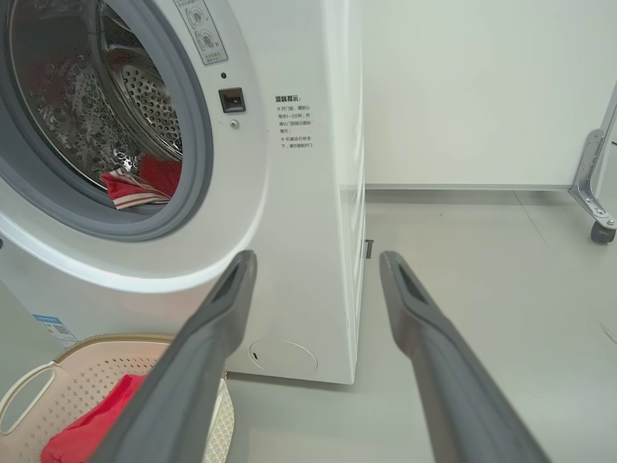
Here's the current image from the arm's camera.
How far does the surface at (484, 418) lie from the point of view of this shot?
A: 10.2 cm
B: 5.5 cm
B
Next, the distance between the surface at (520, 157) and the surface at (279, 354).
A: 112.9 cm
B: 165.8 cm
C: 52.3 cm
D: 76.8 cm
D
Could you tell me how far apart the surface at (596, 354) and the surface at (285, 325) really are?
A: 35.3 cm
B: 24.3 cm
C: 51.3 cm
C
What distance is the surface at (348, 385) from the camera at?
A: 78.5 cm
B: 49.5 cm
B
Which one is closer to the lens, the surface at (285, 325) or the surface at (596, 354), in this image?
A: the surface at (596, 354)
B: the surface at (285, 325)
B
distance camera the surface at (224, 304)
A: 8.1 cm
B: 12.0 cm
A
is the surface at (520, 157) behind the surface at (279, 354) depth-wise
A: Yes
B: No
A
